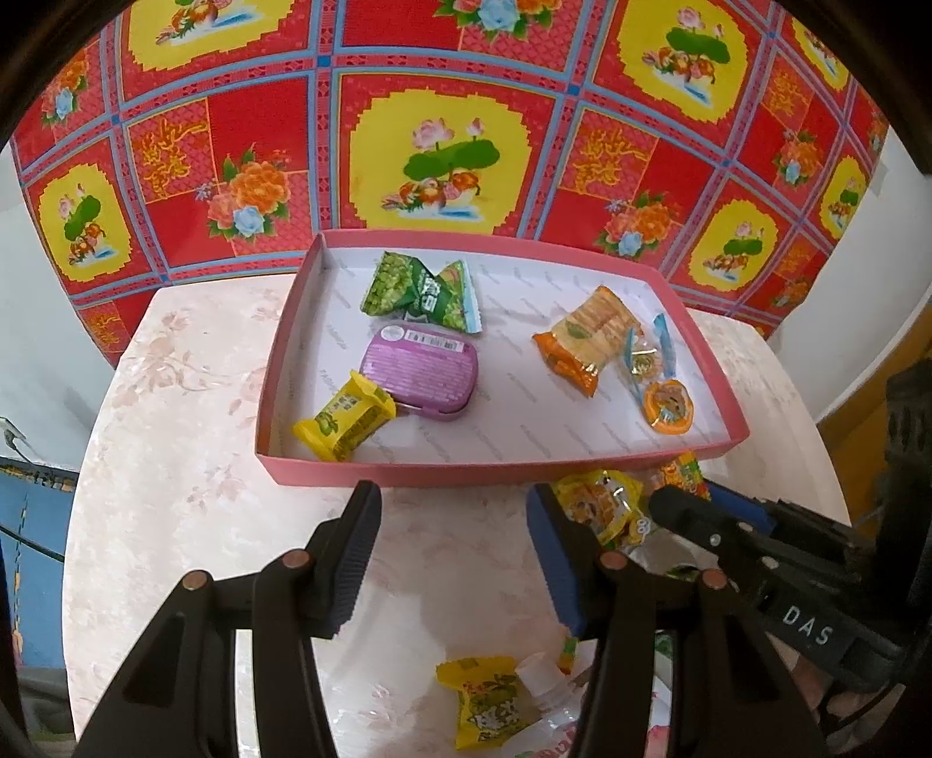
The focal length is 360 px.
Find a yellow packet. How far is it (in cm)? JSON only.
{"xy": [360, 406], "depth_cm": 15.8}
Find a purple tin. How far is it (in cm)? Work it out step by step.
Position in the image: (429, 369)
Endpoints: (364, 354), (475, 385)
Apparent size = sqrt((475 - 364)^2 + (385 - 354)^2) = 115 px
Real size ≈ 5.9 cm
Depth = focal length * real size / apparent size = 360 * 5.9 / 115 = 18.5 cm
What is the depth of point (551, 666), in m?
0.108
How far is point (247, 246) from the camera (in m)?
0.214
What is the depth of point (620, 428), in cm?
19.9
